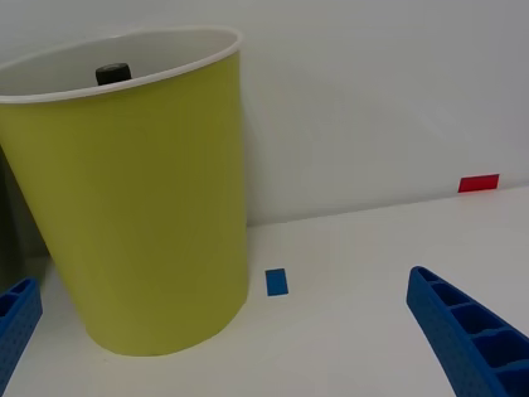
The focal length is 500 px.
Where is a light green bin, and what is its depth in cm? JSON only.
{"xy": [140, 206], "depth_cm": 33.5}
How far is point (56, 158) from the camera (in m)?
0.32
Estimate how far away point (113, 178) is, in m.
0.32
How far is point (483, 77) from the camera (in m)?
0.50
